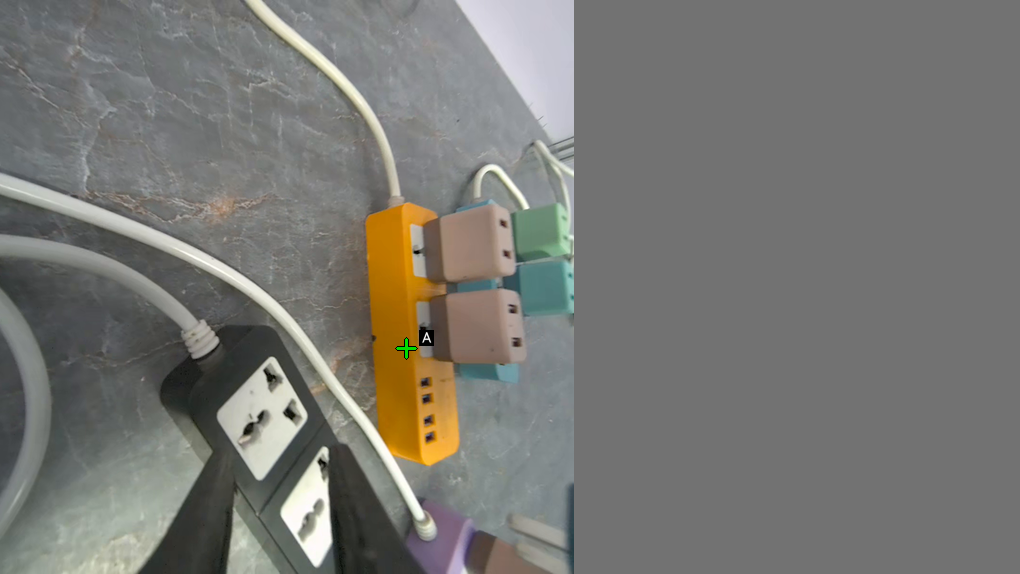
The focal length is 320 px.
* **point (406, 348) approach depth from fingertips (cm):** 10.5
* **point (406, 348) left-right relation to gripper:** right
